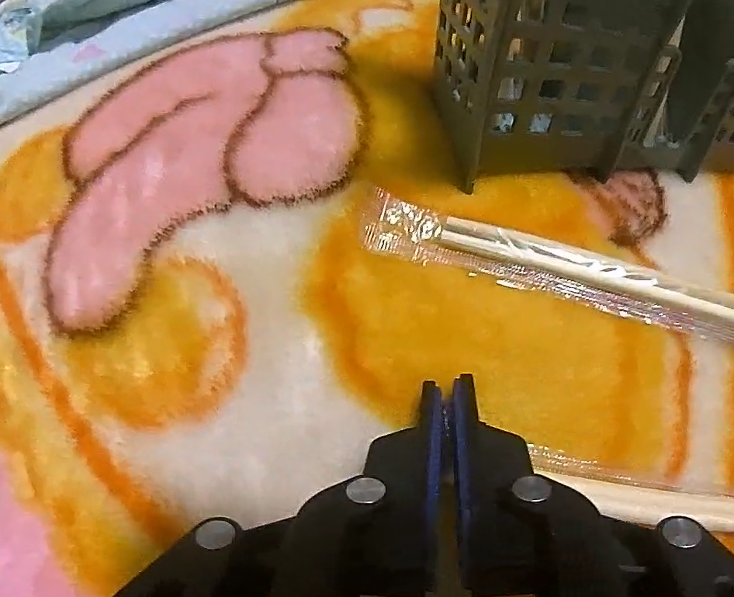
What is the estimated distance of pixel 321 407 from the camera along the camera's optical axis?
0.123 m

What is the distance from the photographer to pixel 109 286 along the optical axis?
142mm

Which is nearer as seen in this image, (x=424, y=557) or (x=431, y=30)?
(x=424, y=557)

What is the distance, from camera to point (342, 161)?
0.170 m

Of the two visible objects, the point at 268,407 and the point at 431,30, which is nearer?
the point at 268,407

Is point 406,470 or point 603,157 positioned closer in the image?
point 406,470

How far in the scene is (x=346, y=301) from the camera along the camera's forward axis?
139 mm

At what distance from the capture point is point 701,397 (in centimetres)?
12.1

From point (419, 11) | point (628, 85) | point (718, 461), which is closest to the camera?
point (718, 461)

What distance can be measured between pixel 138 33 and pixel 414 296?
0.231 meters

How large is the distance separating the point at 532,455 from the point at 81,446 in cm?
12.5

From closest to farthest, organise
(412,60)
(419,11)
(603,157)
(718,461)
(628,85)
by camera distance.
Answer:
(718,461)
(628,85)
(603,157)
(412,60)
(419,11)

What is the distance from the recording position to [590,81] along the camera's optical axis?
0.436 ft

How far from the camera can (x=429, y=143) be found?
177 millimetres

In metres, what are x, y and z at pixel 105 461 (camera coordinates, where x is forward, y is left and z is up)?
(0.113, 0.074, -0.044)

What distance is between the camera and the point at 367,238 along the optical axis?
0.497 feet

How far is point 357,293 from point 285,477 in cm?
5.7

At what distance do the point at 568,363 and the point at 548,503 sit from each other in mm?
65

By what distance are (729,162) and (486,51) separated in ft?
0.473

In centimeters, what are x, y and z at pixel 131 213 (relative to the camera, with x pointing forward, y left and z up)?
(15.8, 8.7, 3.0)

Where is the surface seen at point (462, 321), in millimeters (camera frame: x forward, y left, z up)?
(136, -27, -7)

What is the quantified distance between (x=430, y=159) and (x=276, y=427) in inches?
4.32

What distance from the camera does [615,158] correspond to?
0.521 feet
